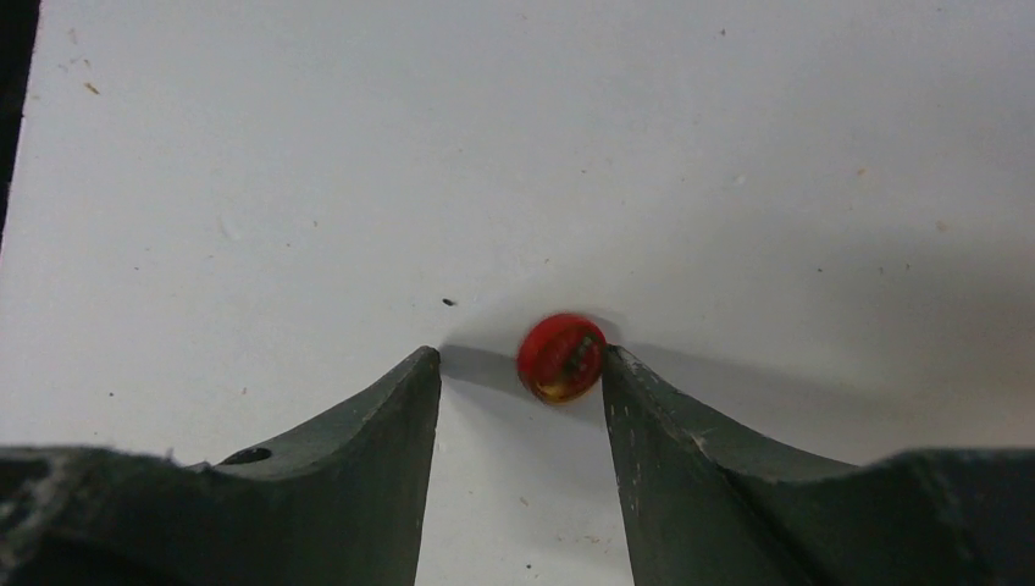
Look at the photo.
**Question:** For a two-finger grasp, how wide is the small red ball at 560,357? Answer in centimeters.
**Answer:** roughly 2.7 cm

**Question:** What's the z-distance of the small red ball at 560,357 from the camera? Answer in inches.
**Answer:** roughly 5.9 in

